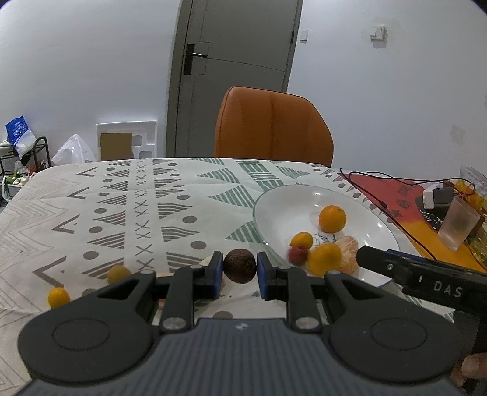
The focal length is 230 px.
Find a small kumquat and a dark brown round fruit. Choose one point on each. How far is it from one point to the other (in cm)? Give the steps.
Small kumquat: pixel (301, 240), depth ≈ 25.8 cm
Dark brown round fruit: pixel (240, 266), depth ≈ 13.0 cm
Difference across the image ≈ 7.2 cm
Depth difference = 25.8 - 13.0 = 12.8 cm
Distance = √(difference across the image² + depth difference²) = √(7.2² + 12.8²) = 14.7 cm
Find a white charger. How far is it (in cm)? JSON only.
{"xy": [433, 196], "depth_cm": 46.4}
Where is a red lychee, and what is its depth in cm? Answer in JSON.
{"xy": [298, 255], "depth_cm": 24.3}
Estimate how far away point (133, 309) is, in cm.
6.1
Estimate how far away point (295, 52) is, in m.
1.441
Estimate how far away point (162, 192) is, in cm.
33.5
